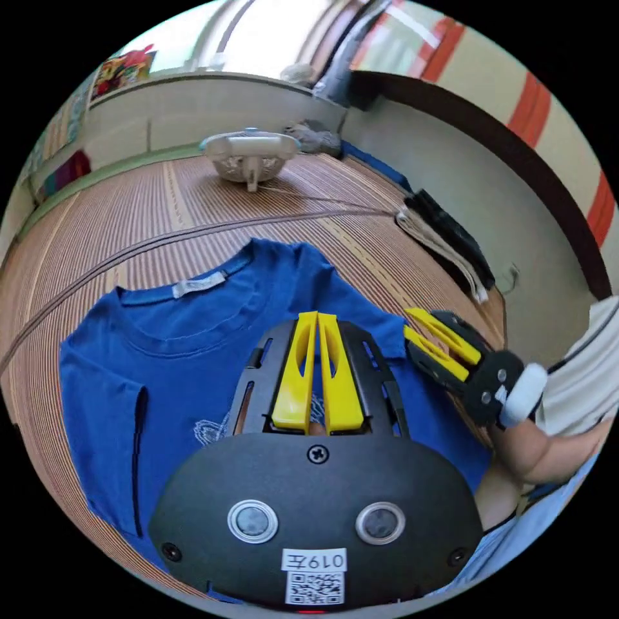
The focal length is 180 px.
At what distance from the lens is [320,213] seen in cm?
55.2

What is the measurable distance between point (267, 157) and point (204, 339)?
2.035 feet

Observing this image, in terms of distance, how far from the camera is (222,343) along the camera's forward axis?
0.236m

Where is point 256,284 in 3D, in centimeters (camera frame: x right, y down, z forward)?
(-9.6, -5.3, 30.7)

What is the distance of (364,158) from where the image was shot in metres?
1.249

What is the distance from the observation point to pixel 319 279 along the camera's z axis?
0.335 m

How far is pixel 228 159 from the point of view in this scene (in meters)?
0.444

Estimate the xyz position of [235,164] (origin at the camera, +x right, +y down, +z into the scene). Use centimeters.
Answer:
(-26.7, -52.2, 47.0)

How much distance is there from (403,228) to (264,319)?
0.738m

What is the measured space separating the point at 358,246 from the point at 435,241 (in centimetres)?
41.5

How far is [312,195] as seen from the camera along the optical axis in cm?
63.0

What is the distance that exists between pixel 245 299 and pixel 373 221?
617 millimetres

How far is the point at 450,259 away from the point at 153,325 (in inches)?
36.97

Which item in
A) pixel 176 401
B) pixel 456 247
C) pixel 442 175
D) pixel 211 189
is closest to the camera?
pixel 176 401

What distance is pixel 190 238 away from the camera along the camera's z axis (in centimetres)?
33.0

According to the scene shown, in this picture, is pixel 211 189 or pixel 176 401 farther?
pixel 211 189

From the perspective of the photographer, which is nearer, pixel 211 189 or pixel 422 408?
pixel 422 408

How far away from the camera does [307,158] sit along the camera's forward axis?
100.5cm

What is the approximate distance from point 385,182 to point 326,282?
1.430m

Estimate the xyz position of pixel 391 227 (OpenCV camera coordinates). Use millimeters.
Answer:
(340, -371, 677)

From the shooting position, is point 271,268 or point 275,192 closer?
point 271,268

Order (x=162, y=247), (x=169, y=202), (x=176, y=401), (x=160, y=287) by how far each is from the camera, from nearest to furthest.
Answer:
(x=176, y=401) → (x=160, y=287) → (x=162, y=247) → (x=169, y=202)

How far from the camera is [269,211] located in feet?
1.595
